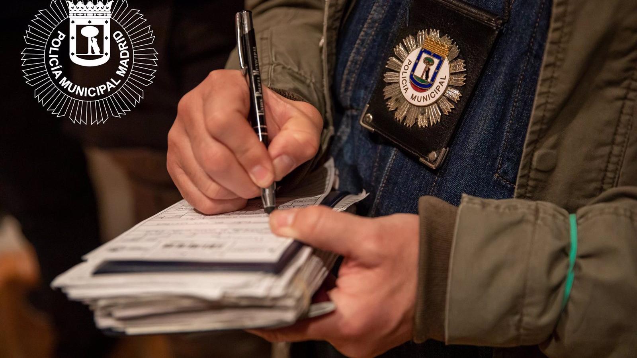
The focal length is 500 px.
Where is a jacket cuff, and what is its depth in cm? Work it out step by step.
Position in the image: (432, 267)
Endpoints: (427, 339), (438, 199)
Size in the image = sqrt((438 - 427)**2 + (339 - 199)**2) = 140 px
Real size ~ 7.9 cm
Depth = focal length * real size / size in the image = 500 * 7.9 / 140 = 28.2 cm
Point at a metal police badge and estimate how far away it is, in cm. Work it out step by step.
Position in the image: (423, 79)
Endpoints: (409, 126), (438, 30)
Size in the image = sqrt((438 - 409)**2 + (126 - 30)**2) = 100 px
Real size ~ 7.1 cm
Depth = focal length * real size / size in the image = 500 * 7.1 / 100 = 35.5 cm
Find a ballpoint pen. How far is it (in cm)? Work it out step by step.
Position in the image: (255, 90)
Endpoints: (244, 10), (270, 211)
Size in the image = sqrt((270 - 244)**2 + (211 - 10)**2) = 203 px
Real size ~ 14.1 cm
Depth = focal length * real size / size in the image = 500 * 14.1 / 203 = 34.7 cm
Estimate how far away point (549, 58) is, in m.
0.294
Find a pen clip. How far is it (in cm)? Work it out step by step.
Position in the image: (240, 41)
Endpoints: (237, 12), (243, 74)
Size in the image = sqrt((243 - 237)**2 + (74 - 12)**2) = 62 px
Real size ~ 4.4 cm
Depth = focal length * real size / size in the image = 500 * 4.4 / 62 = 35.5 cm
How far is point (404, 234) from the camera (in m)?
0.287
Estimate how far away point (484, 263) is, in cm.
27.7
